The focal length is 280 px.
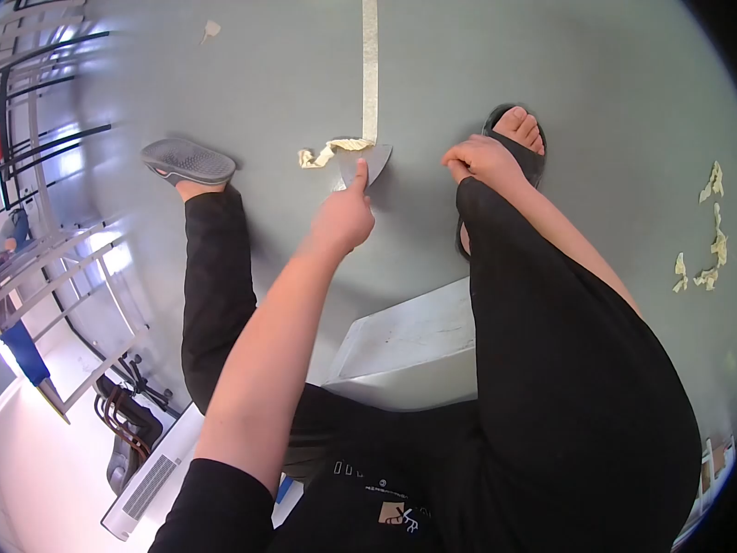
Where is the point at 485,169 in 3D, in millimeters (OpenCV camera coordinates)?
(141, -125, 298)

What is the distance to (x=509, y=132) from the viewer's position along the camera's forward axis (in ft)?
1.106

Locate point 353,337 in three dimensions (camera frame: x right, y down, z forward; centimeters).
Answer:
(-3.2, 13.2, 60.2)

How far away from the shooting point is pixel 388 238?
1.750 ft

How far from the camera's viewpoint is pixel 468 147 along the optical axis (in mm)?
312

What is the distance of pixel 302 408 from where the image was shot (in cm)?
47.1

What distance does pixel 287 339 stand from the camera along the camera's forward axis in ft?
0.933

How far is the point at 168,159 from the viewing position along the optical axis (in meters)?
0.463

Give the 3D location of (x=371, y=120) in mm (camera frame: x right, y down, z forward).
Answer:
(10, -262, 428)

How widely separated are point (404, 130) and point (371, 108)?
66 millimetres

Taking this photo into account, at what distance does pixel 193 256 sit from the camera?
0.511m

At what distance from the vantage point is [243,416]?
0.232 metres

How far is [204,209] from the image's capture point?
512 millimetres
